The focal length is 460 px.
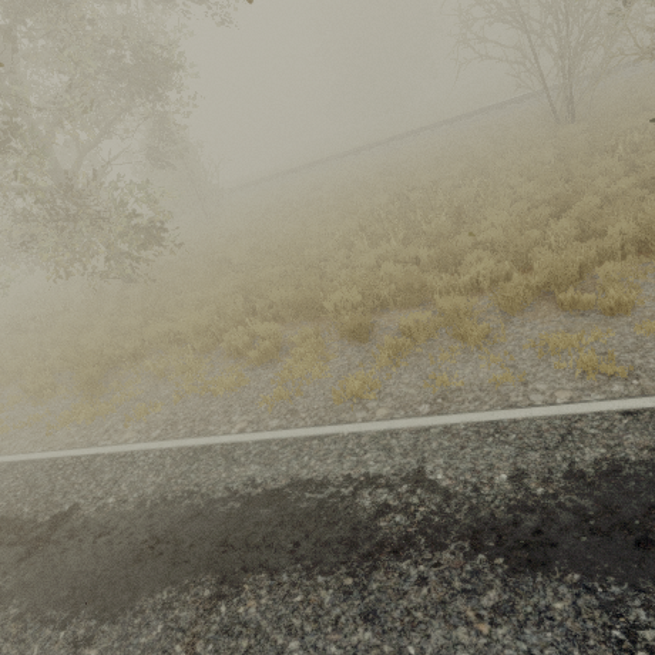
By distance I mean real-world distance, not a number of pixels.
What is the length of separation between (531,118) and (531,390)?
20367mm

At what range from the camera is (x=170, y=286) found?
13997 mm

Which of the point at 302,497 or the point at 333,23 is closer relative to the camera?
the point at 302,497

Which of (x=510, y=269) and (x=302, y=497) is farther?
(x=510, y=269)

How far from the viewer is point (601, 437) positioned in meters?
3.87

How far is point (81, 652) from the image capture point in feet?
11.4

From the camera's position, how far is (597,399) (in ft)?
14.7

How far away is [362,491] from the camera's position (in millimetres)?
4141

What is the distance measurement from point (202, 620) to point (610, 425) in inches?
149

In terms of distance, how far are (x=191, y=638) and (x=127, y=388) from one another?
611 cm

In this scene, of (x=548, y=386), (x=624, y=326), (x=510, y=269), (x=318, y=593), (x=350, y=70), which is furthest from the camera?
(x=350, y=70)

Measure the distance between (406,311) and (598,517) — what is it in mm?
5031

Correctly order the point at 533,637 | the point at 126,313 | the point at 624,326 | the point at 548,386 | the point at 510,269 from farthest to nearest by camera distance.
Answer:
the point at 126,313 > the point at 510,269 > the point at 624,326 > the point at 548,386 > the point at 533,637

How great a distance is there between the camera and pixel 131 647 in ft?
11.1

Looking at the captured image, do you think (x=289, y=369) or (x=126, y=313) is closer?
(x=289, y=369)

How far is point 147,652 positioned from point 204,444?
266cm

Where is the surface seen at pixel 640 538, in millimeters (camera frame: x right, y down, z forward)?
(2106, 1429, 2946)

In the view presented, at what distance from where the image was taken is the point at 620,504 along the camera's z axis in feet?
10.6

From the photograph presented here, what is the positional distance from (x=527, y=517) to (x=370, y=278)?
538 cm

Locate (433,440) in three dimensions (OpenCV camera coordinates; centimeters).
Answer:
(107, 115, 451)

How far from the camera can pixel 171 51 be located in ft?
40.4

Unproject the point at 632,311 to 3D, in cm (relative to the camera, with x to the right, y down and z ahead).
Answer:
(391, -20, 576)
